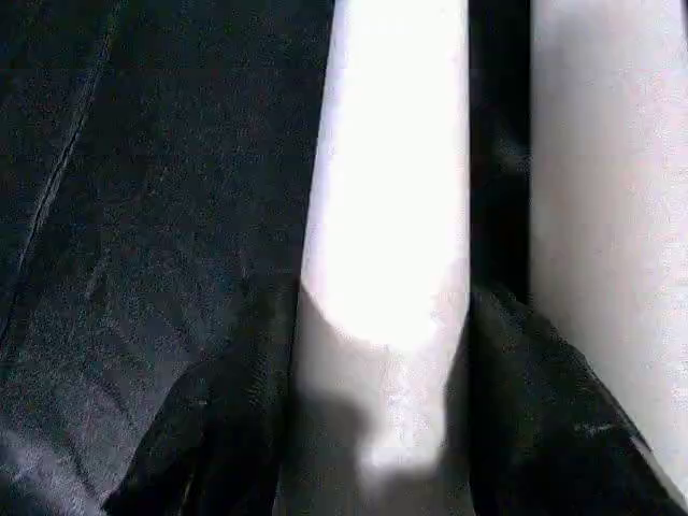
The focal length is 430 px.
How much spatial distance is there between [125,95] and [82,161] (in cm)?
3.2

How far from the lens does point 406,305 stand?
86 millimetres

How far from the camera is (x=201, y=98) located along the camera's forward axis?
171 mm

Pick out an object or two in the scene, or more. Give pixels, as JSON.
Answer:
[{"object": "leg", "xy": [387, 161]}]

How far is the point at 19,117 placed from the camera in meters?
0.172

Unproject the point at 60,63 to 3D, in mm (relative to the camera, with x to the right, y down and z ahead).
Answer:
(-118, -83, 177)

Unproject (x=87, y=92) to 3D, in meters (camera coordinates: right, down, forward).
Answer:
(-0.105, -0.070, 0.173)

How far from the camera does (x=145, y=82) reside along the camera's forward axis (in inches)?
6.84

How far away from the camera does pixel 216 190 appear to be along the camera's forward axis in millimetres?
162

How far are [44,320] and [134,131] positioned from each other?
7.9 cm

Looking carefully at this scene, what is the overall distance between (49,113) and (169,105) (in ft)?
0.162

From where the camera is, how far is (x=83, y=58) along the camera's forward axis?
0.581 feet

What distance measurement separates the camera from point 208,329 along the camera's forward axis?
0.150 metres

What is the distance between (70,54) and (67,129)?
35 millimetres

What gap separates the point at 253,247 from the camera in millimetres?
157
